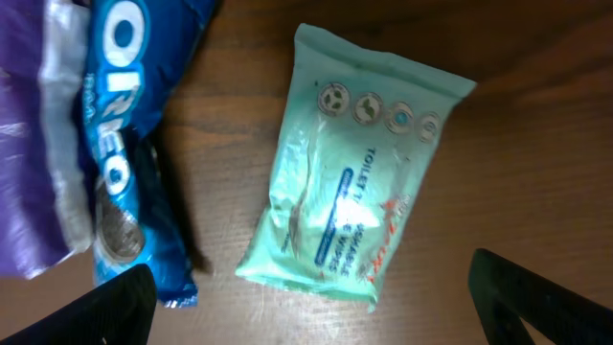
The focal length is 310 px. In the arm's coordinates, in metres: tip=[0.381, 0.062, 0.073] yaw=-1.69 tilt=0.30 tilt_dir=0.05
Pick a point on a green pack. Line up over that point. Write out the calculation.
Green pack: pixel (371, 101)
Spot straight below the gripper: (309, 230)
Error right in the picture ≈ 0.027 m
Error up in the picture ≈ 0.060 m
Picture right, in the arm's axes = (cos(yaw), sin(yaw)) = (cos(-1.69), sin(-1.69)) = (-0.119, -0.993)
Picture up, in the arm's axes = (-sin(yaw), cos(yaw)) = (0.993, -0.119)
Move = error right * picture right + error up * picture up = 0.027 * (-0.119, -0.993) + 0.060 * (0.993, -0.119) = (0.056, -0.034) m
Target = tip + move = (0.381, 0.062) + (0.056, -0.034) = (0.437, 0.028) m
Length of the move = sqrt(0.056^2 + (-0.034)^2) = 0.066 m
Already lined up (within 0.02 m)? 0.066 >= 0.02, so no
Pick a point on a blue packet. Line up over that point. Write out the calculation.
Blue packet: pixel (146, 33)
Spot straight below the gripper: (309, 230)
Error right in the picture ≈ -0.072 m
Error up in the picture ≈ 0.088 m
Picture right, in the arm's axes = (cos(yaw), sin(yaw)) = (cos(-1.69), sin(-1.69)) = (-0.119, -0.993)
Picture up, in the arm's axes = (-sin(yaw), cos(yaw)) = (0.993, -0.119)
Move = error right * picture right + error up * picture up = -0.072 * (-0.119, -0.993) + 0.088 * (0.993, -0.119) = (0.096, 0.061) m
Target = tip + move = (0.381, 0.062) + (0.096, 0.061) = (0.477, 0.123) m
Length of the move = sqrt(0.096^2 + 0.061^2) = 0.114 m
Already lined up (within 0.02 m)? 0.114 >= 0.02, so no
